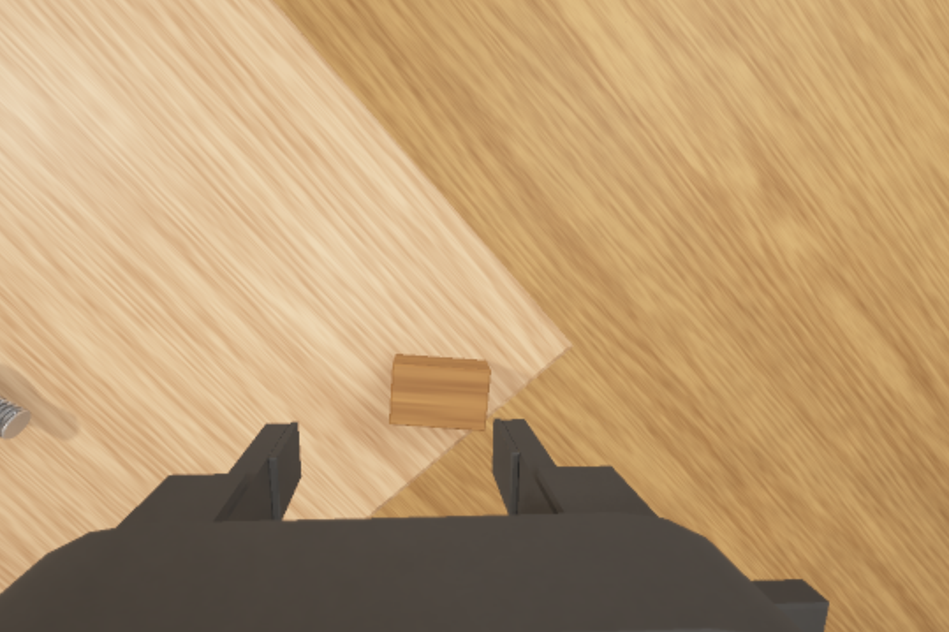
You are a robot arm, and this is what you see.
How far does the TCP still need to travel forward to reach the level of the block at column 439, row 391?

Roughly 4.2 centimetres.

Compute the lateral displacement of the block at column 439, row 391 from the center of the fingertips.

1.6 centimetres to the right, approximately.

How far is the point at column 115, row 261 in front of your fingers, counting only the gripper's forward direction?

Around 6.8 centimetres to go.

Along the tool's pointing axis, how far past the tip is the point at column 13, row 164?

The point at column 13, row 164 is 7.1 centimetres ahead.

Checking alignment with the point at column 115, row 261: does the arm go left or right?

Left, I think.

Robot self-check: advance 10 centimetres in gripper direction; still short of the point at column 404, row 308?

no

